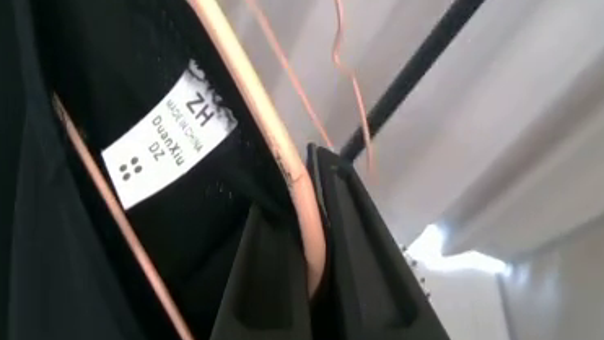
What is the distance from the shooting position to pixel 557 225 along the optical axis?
1.38m

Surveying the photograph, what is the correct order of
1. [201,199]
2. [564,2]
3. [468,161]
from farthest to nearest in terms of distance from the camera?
1. [468,161]
2. [564,2]
3. [201,199]

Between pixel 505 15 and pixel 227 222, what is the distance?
3.093 feet

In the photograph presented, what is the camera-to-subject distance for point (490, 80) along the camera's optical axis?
1.08 m

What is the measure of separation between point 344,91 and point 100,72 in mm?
1018

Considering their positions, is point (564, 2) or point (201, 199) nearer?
point (201, 199)

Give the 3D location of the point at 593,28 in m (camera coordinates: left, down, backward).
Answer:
(-0.503, -0.246, -0.956)

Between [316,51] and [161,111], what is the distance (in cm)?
96.3

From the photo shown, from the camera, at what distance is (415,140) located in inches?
48.68

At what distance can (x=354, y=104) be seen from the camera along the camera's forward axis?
1191 millimetres

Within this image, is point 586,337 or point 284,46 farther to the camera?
point 586,337

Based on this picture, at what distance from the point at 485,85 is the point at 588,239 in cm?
60.2

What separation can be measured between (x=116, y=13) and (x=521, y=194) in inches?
51.12

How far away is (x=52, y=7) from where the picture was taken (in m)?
0.17

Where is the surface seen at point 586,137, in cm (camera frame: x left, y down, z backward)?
(-59.1, -6.8, -114.8)

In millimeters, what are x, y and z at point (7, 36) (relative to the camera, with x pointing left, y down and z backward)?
(115, -52, -195)

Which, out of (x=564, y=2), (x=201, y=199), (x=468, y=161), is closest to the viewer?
(x=201, y=199)

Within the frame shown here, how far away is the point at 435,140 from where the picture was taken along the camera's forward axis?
1.23m

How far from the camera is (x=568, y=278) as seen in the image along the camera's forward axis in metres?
1.45

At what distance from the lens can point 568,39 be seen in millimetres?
980

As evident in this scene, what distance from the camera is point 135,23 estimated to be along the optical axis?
156mm

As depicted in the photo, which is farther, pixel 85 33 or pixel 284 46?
pixel 284 46

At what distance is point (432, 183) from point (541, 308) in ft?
1.71
